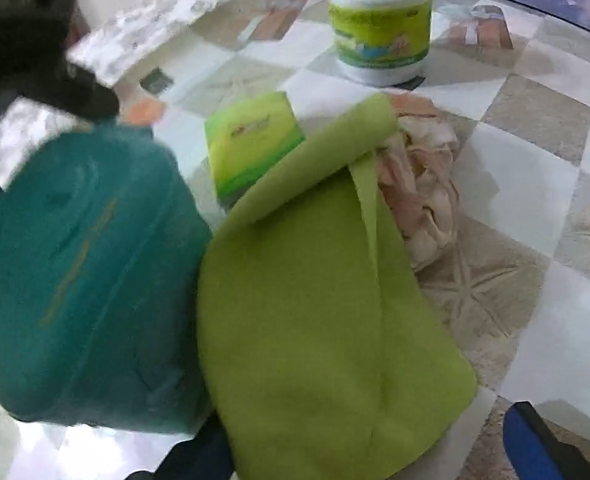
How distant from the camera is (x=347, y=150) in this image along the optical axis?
4.46 inches

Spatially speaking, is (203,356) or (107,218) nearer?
(107,218)

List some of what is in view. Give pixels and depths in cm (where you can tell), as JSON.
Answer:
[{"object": "green tissue pack", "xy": [252, 143], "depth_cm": 17.6}, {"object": "lime-green cloth", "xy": [316, 309], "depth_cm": 10.9}, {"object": "crumpled pink cloth", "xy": [427, 186], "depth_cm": 14.6}, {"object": "teal hot-water bag", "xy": [83, 291]}, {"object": "white pill bottle", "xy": [378, 2], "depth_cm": 16.9}]

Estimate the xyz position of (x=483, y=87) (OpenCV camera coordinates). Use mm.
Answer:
(113, -102, 206)

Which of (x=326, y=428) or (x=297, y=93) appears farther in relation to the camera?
(x=297, y=93)

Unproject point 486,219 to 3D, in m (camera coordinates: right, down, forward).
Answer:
(0.086, -0.011, 0.156)

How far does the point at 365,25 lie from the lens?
183 millimetres

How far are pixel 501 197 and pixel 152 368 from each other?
0.163 m

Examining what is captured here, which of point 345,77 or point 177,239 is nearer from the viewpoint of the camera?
point 177,239

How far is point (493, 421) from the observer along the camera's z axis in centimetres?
11.1

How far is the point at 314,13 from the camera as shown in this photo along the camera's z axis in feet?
0.975

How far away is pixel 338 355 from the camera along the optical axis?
0.106m

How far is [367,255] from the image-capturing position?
0.373 ft

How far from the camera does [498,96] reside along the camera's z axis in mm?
199

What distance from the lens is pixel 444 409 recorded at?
4.38 inches

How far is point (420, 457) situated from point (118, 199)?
4.91 inches

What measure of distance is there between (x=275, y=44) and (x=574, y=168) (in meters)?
0.231

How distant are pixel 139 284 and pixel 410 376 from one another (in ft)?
0.290
